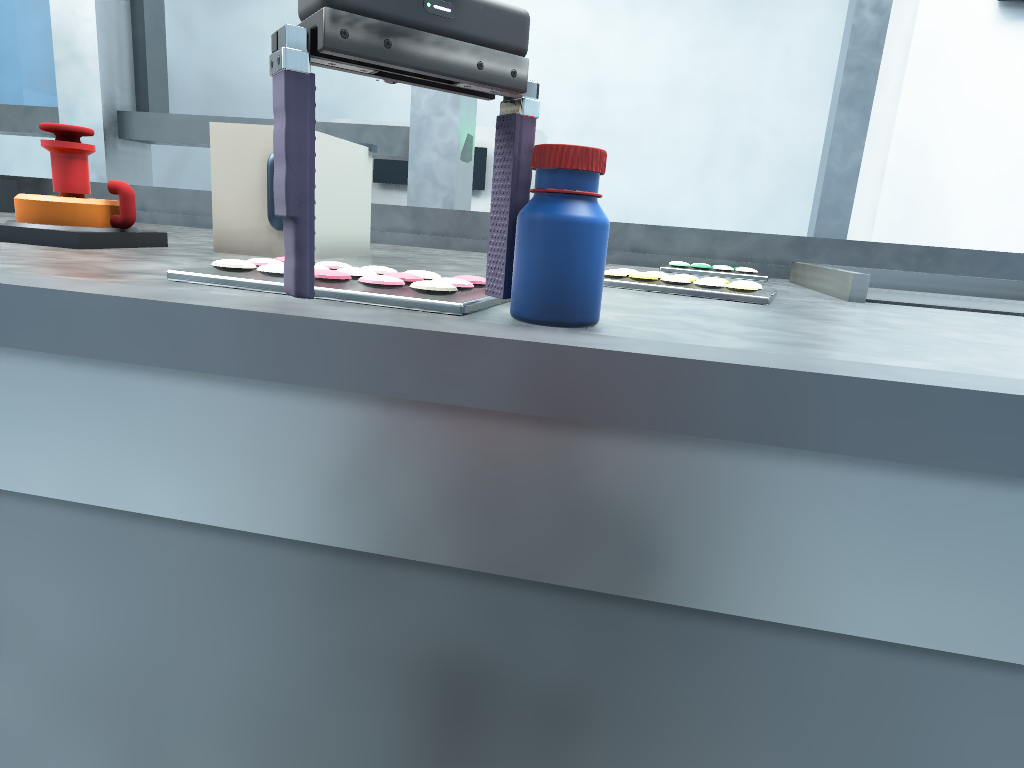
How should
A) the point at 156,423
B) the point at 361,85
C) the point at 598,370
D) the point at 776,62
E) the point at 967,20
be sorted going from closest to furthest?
the point at 598,370, the point at 156,423, the point at 967,20, the point at 776,62, the point at 361,85

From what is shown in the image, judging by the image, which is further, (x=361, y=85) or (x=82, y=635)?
(x=361, y=85)

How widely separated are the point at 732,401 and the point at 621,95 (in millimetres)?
2378

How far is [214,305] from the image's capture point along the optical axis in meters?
0.237

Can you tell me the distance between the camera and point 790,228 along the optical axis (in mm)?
2316

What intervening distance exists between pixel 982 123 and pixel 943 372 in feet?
6.471

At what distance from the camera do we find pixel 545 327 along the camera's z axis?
1.354 ft

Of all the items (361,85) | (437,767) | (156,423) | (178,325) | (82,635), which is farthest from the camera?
(361,85)

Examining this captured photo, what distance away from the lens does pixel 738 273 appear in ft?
3.648

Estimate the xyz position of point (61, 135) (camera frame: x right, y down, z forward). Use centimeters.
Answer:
(-50.3, -27.8, 72.9)

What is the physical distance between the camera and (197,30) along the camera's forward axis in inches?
100.96

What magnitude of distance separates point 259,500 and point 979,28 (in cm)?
213.8

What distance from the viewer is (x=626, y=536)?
239 millimetres

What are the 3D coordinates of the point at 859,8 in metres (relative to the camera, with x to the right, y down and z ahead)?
(0.820, -0.886, 1.540)

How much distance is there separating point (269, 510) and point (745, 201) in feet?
7.758

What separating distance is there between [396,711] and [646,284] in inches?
21.29

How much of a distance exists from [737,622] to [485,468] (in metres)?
0.113

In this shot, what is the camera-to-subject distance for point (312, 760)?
304 mm

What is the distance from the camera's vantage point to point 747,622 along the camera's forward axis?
248 millimetres

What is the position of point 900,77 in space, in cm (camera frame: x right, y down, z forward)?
(104.2, -82.2, 175.1)

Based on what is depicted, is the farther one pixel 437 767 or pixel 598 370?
pixel 437 767

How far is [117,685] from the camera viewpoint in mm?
317
